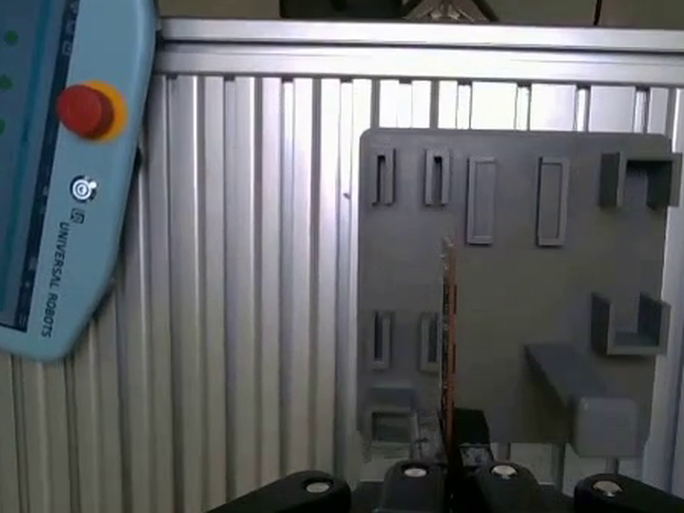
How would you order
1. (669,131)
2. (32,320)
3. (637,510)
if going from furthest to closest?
1. (32,320)
2. (669,131)
3. (637,510)

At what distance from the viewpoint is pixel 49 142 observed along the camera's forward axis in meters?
0.40

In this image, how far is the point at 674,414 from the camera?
0.40 meters

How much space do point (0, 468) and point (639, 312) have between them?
47.9 cm

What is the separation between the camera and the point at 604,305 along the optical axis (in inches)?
14.72

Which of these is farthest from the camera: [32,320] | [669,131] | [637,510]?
[32,320]

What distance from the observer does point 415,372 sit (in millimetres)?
414

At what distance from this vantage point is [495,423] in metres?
0.41

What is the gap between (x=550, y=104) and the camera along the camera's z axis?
39.0cm

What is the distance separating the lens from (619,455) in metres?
0.27

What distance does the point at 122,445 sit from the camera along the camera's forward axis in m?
0.46

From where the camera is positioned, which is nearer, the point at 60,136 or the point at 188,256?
the point at 60,136

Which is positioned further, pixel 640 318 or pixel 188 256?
pixel 188 256

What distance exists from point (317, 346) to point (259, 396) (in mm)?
57

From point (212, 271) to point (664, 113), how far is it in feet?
1.07

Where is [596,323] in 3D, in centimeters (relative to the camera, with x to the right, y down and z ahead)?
(16.9, 4.5, 38.6)

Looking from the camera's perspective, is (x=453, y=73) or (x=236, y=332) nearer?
(x=453, y=73)

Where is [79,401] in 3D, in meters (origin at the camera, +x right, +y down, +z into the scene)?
(-0.190, 0.106, 0.454)

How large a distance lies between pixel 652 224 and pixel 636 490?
1.056ft

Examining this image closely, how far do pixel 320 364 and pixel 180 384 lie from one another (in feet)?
0.34

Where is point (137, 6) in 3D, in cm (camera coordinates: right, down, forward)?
(-12.2, -15.0, 37.4)

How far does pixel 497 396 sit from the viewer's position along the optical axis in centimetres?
41.1

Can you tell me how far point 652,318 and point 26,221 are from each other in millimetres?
410
